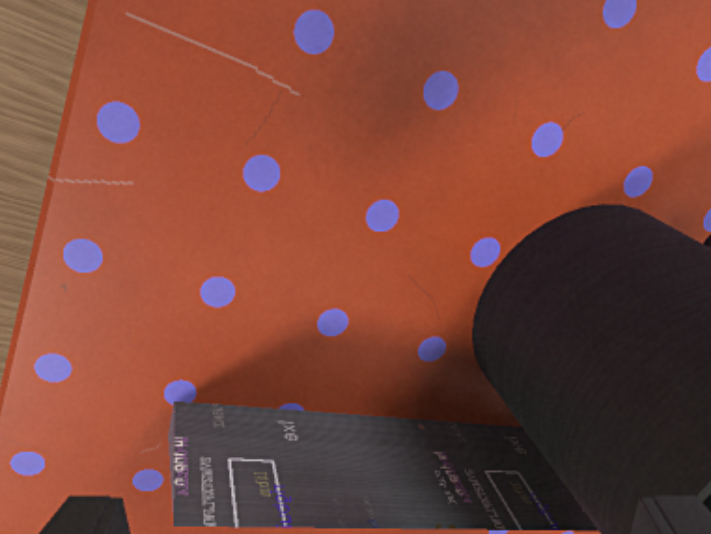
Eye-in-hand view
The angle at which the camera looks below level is 61 degrees.
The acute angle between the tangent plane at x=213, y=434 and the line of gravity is 0 degrees.
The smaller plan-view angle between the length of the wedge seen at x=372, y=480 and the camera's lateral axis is 16 degrees.
